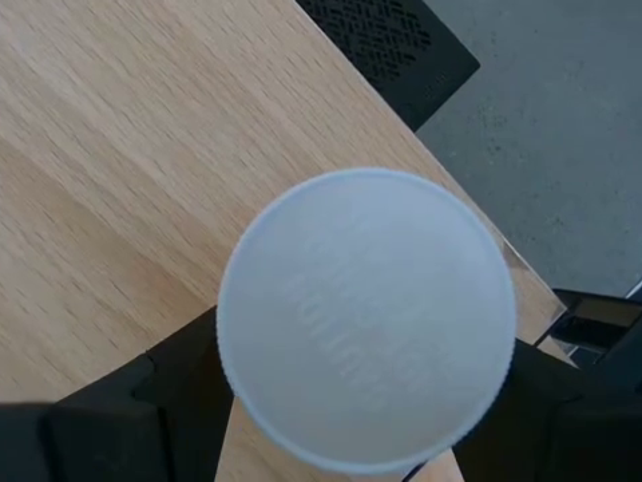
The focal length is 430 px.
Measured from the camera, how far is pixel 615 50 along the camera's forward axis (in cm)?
120.7

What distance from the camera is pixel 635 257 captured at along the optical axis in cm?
120.6

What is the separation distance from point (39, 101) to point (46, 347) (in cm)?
6.8

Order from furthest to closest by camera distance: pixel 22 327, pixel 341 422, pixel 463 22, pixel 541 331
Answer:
pixel 463 22
pixel 541 331
pixel 22 327
pixel 341 422

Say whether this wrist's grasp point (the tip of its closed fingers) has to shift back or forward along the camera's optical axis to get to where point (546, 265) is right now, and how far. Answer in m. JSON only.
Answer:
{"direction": "forward", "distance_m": 1.059}

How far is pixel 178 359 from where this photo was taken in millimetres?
70

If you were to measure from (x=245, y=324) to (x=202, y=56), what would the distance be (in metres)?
0.090

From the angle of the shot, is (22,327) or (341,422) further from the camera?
(22,327)

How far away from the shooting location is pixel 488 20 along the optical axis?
1153mm

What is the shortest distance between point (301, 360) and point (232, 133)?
8.0cm

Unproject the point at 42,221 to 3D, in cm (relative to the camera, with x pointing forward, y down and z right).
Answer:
(11.4, -0.5, -7.7)

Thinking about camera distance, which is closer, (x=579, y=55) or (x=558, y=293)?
(x=558, y=293)

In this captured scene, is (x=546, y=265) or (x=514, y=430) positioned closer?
(x=514, y=430)

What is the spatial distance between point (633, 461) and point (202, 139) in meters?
0.112

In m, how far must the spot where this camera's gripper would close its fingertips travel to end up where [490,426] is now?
0.045

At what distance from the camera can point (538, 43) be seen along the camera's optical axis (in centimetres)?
117.3

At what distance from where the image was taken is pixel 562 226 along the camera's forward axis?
3.859 ft

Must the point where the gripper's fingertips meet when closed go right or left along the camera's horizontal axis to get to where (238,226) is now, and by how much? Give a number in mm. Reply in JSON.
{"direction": "left", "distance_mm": 26}

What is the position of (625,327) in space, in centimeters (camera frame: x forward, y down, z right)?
(11.0, 2.1, 7.4)

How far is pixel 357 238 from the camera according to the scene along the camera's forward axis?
6.4 centimetres

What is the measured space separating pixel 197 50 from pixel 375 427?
0.109m

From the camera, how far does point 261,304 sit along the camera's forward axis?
6.2 cm

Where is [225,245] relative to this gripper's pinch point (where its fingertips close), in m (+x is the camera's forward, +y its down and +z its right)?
(0.012, -0.018, -0.030)

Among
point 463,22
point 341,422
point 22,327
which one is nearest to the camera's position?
point 341,422

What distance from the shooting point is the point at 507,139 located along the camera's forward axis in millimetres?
1158

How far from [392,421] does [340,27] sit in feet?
1.978

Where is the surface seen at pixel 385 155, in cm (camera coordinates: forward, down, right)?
(12.9, -2.5, 1.9)
